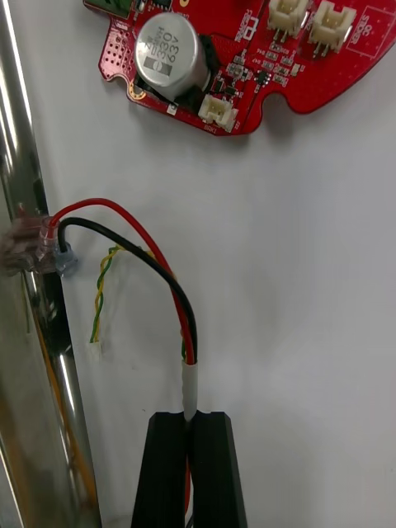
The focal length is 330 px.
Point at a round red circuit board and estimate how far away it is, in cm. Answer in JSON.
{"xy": [247, 58], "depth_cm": 8.3}
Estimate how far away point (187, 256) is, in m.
0.112
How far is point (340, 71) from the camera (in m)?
0.078
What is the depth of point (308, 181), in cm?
10.0
